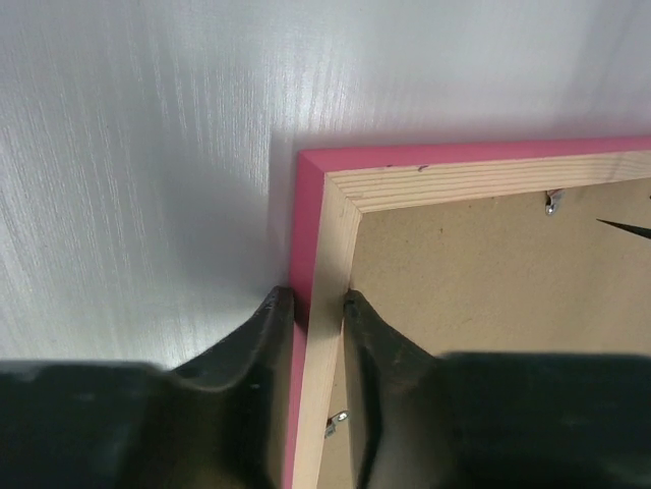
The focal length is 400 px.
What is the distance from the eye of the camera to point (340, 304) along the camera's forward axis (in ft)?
0.453

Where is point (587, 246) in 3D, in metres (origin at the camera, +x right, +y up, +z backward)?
(0.142, 0.000, -0.216)

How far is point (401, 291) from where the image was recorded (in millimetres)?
165

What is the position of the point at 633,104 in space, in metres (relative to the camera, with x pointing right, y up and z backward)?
(0.149, 0.069, -0.191)

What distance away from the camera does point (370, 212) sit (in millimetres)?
137

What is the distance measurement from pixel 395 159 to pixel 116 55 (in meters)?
0.080

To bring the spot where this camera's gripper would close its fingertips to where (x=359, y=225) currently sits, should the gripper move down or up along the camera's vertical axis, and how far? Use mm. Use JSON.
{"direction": "up", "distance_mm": 25}

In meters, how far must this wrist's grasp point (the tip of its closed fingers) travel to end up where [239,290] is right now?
0.029

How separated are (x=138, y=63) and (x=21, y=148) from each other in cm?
3.3

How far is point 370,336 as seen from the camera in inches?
3.76

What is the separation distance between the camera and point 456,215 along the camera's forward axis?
0.513 feet

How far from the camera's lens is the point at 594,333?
0.279m

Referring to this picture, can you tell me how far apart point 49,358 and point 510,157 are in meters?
0.165

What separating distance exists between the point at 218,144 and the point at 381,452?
0.086m

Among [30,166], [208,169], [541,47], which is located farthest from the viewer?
[541,47]

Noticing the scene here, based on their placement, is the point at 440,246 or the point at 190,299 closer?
the point at 190,299

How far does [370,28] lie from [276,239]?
71mm

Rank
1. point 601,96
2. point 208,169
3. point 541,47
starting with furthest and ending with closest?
point 601,96
point 541,47
point 208,169

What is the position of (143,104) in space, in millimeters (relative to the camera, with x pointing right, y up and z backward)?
(-45, 35, -97)

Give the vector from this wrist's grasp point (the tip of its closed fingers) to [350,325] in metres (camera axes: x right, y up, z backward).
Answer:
(0.010, -0.004, 0.035)

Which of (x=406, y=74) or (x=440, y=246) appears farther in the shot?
(x=440, y=246)

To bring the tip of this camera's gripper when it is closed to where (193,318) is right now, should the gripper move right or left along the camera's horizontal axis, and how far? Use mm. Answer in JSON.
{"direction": "left", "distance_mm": 42}

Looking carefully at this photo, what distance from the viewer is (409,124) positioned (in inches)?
5.42

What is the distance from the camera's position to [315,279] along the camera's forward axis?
12.8 cm

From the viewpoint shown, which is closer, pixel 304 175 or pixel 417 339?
pixel 304 175

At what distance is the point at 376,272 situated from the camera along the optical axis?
0.500ft

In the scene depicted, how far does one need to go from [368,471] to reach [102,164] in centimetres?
9.5
